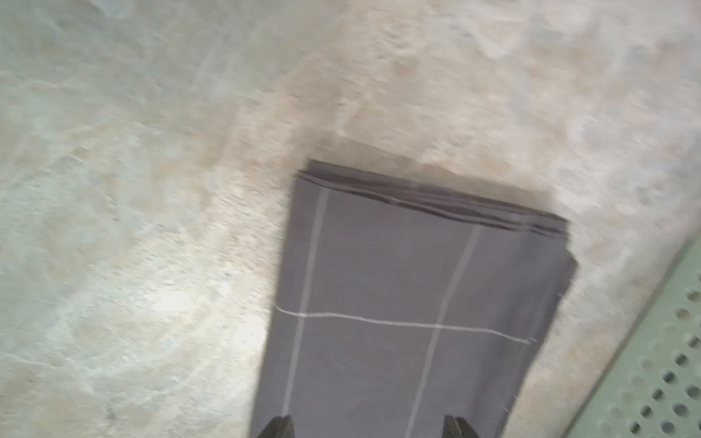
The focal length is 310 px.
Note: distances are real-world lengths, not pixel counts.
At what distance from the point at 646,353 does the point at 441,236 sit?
21.0 cm

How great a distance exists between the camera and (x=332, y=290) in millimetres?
174

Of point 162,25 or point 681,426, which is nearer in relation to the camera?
point 162,25

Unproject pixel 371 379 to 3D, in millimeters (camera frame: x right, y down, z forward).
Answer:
(13, 93, 186)

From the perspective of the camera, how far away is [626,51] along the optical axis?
0.181 m

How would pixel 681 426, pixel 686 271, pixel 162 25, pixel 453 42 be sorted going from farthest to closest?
pixel 686 271, pixel 681 426, pixel 453 42, pixel 162 25

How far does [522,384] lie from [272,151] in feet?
0.779

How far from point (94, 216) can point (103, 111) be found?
0.045m

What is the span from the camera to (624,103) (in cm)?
18.8

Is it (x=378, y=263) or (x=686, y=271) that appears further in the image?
(x=686, y=271)

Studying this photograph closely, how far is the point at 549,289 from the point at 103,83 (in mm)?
262

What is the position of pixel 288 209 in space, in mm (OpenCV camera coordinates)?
(-32, -4, 168)

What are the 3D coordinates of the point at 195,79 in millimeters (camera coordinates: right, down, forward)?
(-68, -58, 150)

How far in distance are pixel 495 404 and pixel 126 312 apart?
242mm

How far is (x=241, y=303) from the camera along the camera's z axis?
175 millimetres

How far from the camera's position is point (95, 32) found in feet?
0.463

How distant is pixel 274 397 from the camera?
18.7cm

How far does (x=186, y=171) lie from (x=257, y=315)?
79 mm

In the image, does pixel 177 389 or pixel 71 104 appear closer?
pixel 71 104

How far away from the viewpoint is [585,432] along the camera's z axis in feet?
0.777

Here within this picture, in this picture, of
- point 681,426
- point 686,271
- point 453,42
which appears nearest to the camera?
point 453,42

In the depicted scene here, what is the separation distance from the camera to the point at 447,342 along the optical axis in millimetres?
188

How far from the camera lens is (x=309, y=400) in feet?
0.614
